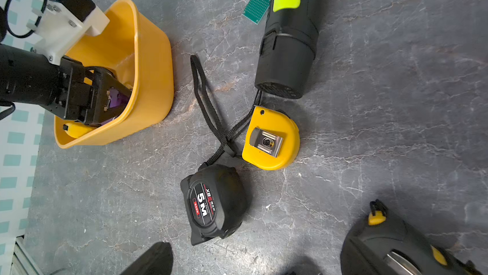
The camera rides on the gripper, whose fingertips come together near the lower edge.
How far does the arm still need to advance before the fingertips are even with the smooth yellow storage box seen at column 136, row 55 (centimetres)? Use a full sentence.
For the fingertips to be even with the smooth yellow storage box seen at column 136, row 55, the arm must advance 19.3 cm.
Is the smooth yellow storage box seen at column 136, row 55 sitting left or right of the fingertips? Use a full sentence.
From the hand's current position, the smooth yellow storage box seen at column 136, row 55 is to the left.
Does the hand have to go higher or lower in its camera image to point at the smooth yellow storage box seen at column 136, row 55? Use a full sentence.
For the jaws to point directly at the smooth yellow storage box seen at column 136, row 55, the camera frame direction is up.
